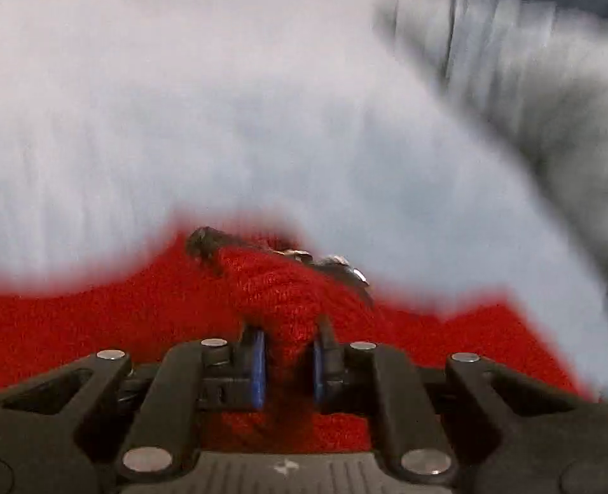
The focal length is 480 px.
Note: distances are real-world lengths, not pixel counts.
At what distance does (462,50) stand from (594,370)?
0.552 metres

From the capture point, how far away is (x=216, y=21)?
23.23 inches

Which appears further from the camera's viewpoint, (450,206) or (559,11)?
(559,11)

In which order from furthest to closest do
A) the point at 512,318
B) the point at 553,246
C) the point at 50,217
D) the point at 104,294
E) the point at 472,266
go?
1. the point at 553,246
2. the point at 472,266
3. the point at 512,318
4. the point at 50,217
5. the point at 104,294

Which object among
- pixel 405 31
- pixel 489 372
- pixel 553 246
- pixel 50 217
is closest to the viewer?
pixel 489 372

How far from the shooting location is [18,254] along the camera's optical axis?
0.296 metres

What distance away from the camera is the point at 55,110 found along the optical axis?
38.6 centimetres

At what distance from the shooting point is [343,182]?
485mm

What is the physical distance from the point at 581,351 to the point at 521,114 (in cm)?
37.8

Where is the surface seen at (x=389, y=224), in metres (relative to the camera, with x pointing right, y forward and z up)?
(0.087, 0.476, 0.023)

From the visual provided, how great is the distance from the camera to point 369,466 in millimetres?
63

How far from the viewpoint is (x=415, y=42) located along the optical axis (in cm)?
77.7

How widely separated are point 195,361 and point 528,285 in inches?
20.07

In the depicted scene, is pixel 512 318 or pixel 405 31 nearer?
pixel 512 318

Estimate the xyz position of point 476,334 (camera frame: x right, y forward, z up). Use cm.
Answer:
(14.4, 37.3, -7.5)

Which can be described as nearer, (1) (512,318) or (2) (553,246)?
(1) (512,318)

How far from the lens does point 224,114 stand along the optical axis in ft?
1.560

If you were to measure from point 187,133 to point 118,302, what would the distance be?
21.4 centimetres

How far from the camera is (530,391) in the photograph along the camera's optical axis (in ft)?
0.268

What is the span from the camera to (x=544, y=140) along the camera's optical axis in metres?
0.664

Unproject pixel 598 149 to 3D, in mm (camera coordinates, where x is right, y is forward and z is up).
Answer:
(421, 569, 130)

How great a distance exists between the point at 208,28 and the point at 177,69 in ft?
0.401

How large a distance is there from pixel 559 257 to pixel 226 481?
63.7 cm
